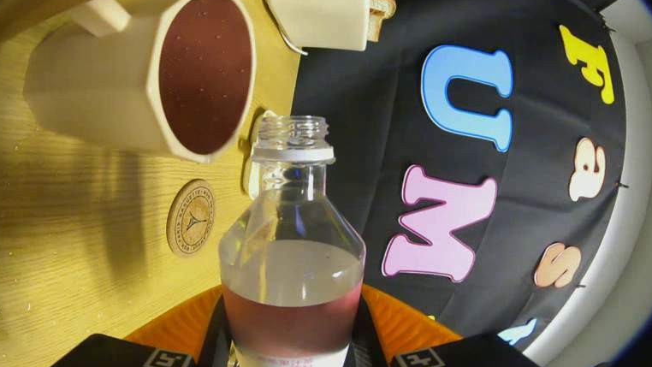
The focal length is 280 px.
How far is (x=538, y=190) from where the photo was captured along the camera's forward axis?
2.327ft

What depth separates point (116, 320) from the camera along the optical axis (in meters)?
0.15

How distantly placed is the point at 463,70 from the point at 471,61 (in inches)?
2.00

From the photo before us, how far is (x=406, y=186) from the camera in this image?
2.421 feet

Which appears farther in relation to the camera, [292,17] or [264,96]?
[264,96]

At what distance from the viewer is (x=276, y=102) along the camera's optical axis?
541mm

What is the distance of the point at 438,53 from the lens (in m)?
0.68

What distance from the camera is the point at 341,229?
10.9cm

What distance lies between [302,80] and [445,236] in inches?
25.36

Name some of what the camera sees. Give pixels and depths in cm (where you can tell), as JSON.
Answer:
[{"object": "toaster", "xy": [323, 2], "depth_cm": 31.5}, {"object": "cup", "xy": [145, 72]}, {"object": "bottle", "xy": [293, 257], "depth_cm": 9.6}, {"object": "counter", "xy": [26, 239]}, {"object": "coaster", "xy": [189, 216], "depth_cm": 28.0}]

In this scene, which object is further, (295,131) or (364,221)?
(364,221)

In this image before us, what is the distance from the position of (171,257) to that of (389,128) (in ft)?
2.06

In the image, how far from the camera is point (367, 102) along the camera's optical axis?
2.352ft

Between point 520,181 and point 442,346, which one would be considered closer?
point 442,346

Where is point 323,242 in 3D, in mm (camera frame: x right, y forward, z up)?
(-1, 101, -25)

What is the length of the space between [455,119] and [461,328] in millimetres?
815

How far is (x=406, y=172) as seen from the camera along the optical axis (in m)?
0.73

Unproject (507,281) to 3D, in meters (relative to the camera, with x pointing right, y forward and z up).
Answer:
(0.631, 0.758, -0.388)
